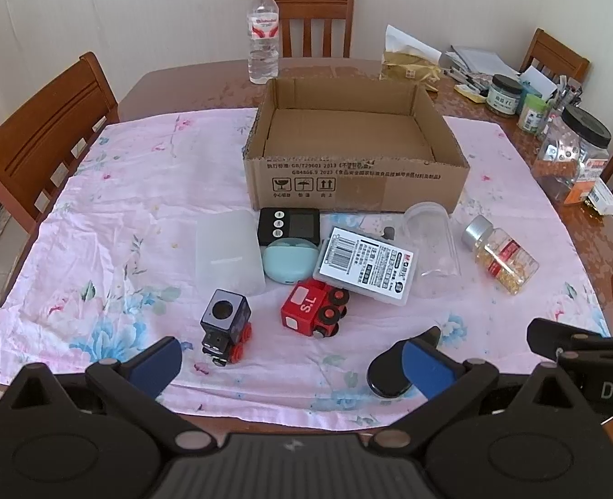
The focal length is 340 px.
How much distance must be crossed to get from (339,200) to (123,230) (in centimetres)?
26.4

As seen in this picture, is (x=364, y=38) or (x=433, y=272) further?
(x=364, y=38)

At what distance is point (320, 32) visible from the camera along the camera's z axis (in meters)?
1.195

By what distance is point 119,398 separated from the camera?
2.70 inches

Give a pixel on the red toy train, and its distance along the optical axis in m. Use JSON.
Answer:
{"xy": [313, 309], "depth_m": 0.288}

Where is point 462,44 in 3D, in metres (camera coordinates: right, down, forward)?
(0.739, -0.963, 1.255)

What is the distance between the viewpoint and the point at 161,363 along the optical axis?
4.62 inches

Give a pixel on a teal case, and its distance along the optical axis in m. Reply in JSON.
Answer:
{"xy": [290, 261], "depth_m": 0.328}

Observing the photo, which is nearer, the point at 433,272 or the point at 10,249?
the point at 433,272

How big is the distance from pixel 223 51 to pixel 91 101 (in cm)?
88.4

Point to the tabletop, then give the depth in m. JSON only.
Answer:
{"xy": [188, 86], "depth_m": 0.651}

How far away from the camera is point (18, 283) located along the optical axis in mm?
319

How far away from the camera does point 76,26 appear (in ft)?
3.352

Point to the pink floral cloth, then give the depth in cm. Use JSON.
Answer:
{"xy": [115, 245], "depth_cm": 35.5}

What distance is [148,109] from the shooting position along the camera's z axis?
1.939ft

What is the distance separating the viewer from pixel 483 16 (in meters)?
1.123

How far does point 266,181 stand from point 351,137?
19.1 centimetres

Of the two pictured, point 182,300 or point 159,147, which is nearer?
point 182,300

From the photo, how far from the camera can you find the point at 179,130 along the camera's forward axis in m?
0.516

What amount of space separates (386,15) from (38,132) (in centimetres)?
135.4

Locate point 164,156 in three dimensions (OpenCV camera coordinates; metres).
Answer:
(-0.214, -0.143, 0.471)
